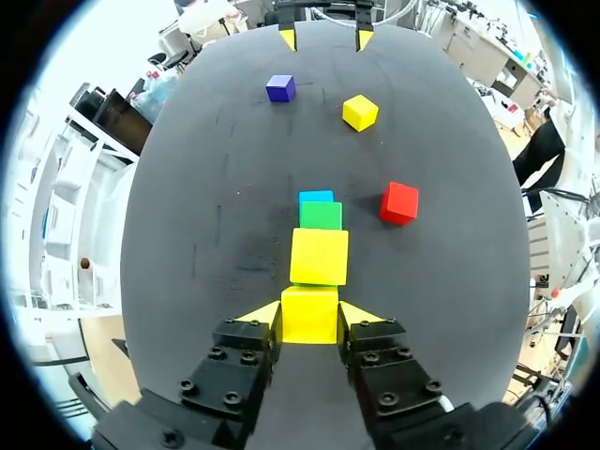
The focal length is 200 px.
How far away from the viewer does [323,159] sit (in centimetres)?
21.6

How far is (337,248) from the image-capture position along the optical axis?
4.32 inches

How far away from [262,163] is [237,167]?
0.033m

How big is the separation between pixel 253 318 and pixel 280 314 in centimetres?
1.9

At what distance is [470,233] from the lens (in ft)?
0.599

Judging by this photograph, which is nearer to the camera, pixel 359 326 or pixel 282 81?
pixel 359 326

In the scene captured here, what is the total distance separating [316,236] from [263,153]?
0.161 metres

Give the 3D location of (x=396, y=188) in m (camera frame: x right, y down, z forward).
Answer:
(0.082, -0.039, 0.172)

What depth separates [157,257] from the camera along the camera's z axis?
0.694 ft

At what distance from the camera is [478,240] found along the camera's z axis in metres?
0.180

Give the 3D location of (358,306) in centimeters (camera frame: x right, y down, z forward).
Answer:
(4.9, 7.6, 18.2)

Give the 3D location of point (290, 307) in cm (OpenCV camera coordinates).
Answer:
(-1.1, 4.4, 10.6)

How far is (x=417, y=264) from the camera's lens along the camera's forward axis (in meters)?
0.184

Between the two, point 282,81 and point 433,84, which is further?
point 433,84

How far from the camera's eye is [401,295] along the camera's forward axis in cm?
18.0

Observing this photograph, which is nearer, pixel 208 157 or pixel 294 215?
pixel 294 215

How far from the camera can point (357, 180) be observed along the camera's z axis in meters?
0.208

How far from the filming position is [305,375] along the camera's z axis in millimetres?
171

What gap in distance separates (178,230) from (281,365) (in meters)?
0.205

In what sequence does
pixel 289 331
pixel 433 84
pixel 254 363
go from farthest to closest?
pixel 433 84 → pixel 289 331 → pixel 254 363

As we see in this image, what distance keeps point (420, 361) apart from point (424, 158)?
0.798ft

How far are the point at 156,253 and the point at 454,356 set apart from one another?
16.28 inches

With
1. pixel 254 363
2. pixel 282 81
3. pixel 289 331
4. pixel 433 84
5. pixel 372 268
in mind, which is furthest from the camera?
pixel 433 84
